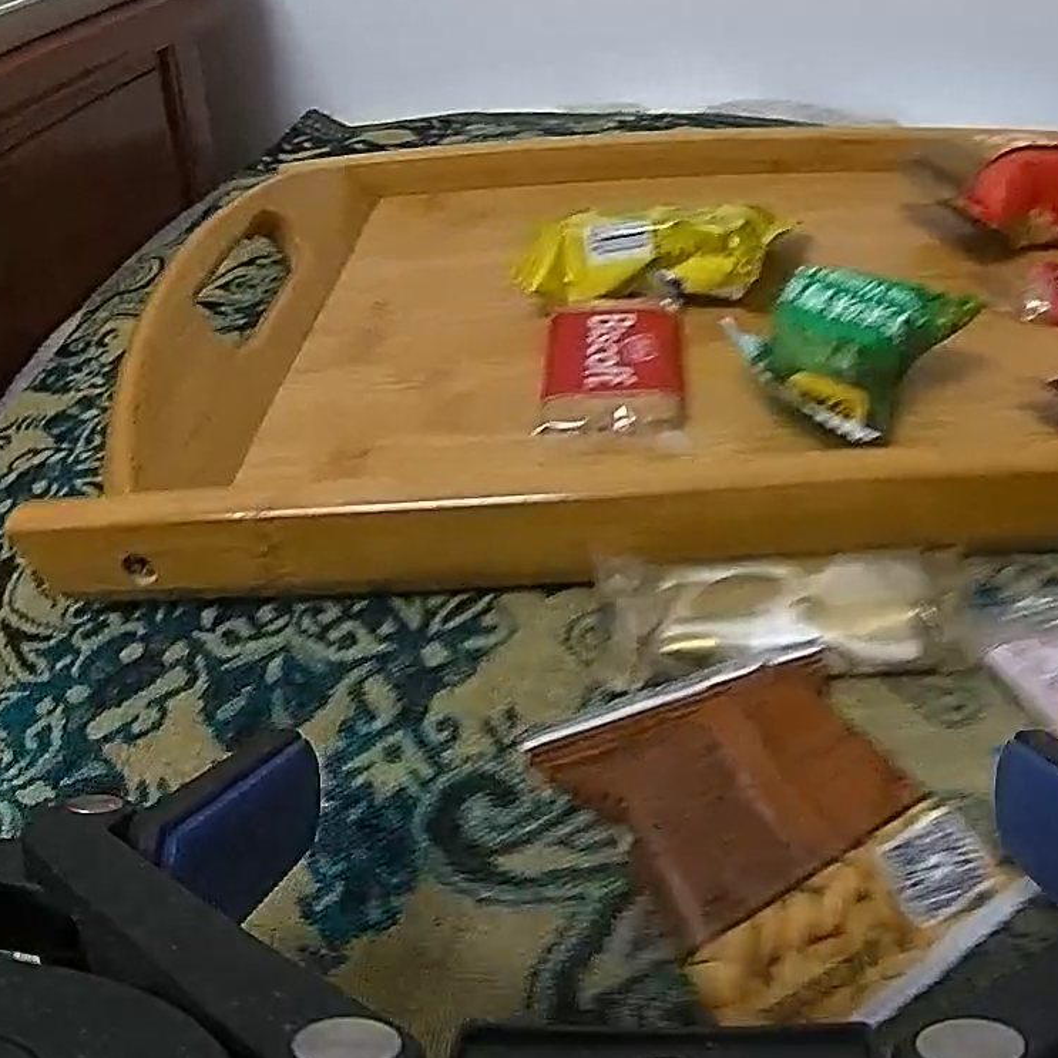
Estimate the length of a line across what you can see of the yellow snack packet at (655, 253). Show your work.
Real span ≈ 7.0 cm
Edges: (524, 256), (767, 252)
Apparent span = √((767 − 524)² + (256 − 252)²) = 243 px
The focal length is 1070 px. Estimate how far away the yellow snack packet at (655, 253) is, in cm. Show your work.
Distance = focal length × real span / apparent span = 1070 × 7.0 / 243 = 30.8 cm
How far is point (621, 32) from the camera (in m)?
0.59
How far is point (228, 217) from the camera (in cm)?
31.0
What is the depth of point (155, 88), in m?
0.48
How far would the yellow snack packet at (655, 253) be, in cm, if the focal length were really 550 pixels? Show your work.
Distance = focal length × real span / apparent span = 550 × 7.0 / 243 = 15.8 cm
